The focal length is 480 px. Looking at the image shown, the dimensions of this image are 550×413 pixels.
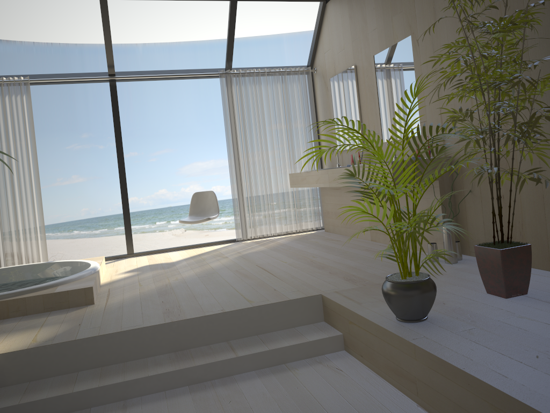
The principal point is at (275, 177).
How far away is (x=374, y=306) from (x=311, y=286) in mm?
662

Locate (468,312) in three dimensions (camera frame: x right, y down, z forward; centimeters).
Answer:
(95, 66, 233)

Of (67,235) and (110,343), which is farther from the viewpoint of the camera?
(67,235)

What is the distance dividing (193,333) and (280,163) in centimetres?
341

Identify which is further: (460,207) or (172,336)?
(460,207)

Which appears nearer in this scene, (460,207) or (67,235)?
(460,207)

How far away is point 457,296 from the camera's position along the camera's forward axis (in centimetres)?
263

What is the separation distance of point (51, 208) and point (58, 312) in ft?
40.5

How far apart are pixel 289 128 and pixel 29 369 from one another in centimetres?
417

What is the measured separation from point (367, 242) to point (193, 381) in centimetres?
272

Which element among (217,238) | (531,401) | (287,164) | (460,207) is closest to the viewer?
(531,401)

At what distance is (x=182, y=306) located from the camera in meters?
3.03

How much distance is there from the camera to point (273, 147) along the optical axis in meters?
5.90

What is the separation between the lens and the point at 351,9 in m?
5.05

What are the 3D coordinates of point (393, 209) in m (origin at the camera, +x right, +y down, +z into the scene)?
(0.59, 0.16, 2.37)

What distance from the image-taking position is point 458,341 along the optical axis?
1.98m

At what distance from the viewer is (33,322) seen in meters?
3.01

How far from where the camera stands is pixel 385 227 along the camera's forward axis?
88.7 inches

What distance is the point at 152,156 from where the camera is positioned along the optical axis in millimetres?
15568

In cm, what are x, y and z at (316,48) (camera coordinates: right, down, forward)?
(52, -163, 600)

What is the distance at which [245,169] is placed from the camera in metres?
5.83

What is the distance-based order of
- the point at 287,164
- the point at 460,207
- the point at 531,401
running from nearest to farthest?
1. the point at 531,401
2. the point at 460,207
3. the point at 287,164

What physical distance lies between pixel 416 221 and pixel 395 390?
2.57ft
